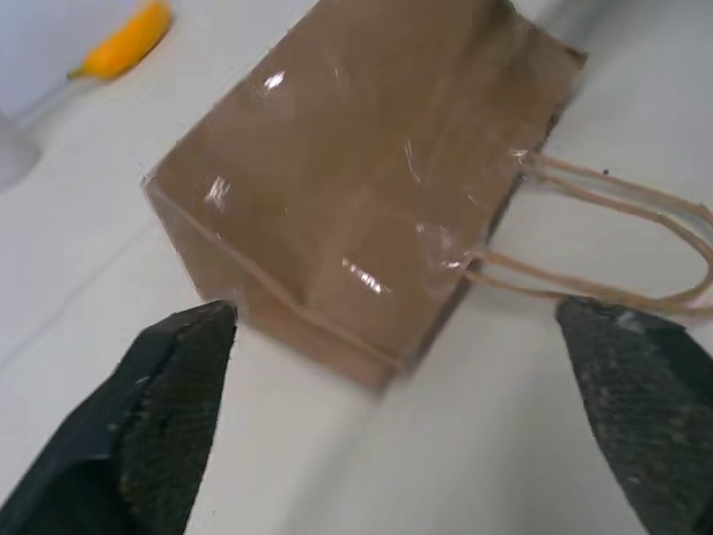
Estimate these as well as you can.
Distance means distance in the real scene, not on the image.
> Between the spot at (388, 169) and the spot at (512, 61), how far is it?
about 10.4cm
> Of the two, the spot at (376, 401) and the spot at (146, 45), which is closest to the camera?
the spot at (376, 401)
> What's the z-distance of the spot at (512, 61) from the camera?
about 25.2cm
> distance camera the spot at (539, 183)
about 24.6cm
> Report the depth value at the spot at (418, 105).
about 22.9cm
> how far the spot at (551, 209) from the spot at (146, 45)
about 54.1cm
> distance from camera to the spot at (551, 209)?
about 23.3cm
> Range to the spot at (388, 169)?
about 21.6cm
